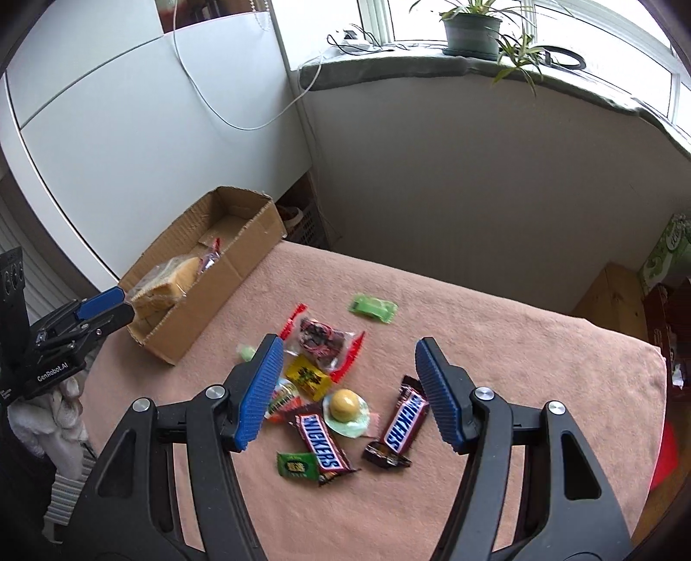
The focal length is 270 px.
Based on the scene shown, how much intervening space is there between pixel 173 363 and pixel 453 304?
1.113 feet

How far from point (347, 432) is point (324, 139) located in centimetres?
72.5

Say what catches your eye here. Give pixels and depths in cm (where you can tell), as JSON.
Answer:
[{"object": "wooden crate", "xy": [613, 298]}, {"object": "yellow packet", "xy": [309, 376], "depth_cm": 23.5}, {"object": "green carton", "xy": [667, 250]}, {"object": "red-ended packet", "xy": [322, 341], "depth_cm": 23.9}, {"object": "cardboard box", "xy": [242, 255], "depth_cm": 32.0}, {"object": "round yellow sweet", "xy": [346, 404], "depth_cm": 20.2}]

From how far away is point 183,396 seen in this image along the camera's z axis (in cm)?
24.3

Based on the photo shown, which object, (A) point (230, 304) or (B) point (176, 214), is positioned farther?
(B) point (176, 214)

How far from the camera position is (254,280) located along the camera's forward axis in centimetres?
33.9

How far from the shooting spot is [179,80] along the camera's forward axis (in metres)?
0.33

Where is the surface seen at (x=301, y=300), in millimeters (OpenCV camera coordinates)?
(-53, 32, 305)

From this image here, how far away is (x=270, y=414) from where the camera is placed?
0.21 meters

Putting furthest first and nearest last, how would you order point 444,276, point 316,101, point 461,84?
point 444,276, point 316,101, point 461,84

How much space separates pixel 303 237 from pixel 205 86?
1.986 feet

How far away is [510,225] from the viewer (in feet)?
2.03

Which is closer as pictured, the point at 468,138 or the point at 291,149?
the point at 468,138

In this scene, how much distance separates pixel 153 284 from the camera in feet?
0.85

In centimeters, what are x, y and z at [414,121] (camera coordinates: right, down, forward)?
(15.8, -35.5, 54.0)

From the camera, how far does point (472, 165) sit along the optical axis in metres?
0.55

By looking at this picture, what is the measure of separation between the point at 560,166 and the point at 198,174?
0.79m

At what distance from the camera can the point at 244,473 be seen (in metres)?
0.18
